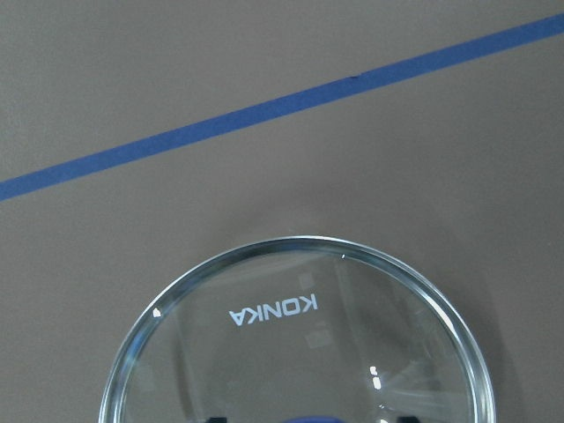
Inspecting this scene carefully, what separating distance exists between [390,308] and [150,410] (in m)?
0.13

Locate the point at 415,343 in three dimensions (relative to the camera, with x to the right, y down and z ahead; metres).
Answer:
(0.067, 0.066, 0.206)

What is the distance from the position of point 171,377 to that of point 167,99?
14.8cm

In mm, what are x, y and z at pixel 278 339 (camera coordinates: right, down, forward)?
(-2, 65, 211)

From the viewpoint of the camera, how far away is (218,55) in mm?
222

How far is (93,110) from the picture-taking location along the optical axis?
8.86 inches

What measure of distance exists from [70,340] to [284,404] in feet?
0.39

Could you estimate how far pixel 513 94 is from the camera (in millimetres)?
213

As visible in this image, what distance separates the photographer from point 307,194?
0.22 meters

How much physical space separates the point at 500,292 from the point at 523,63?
120 millimetres

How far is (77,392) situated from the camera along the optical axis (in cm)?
22.0

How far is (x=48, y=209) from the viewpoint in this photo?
0.23 m

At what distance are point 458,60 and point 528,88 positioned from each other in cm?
3.9

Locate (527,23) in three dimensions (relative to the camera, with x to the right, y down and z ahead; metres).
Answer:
(0.129, -0.100, 0.214)

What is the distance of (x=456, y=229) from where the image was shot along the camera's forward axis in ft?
0.70

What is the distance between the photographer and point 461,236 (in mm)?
212

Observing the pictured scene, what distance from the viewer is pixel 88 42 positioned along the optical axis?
0.23 metres

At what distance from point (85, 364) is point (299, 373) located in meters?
0.12
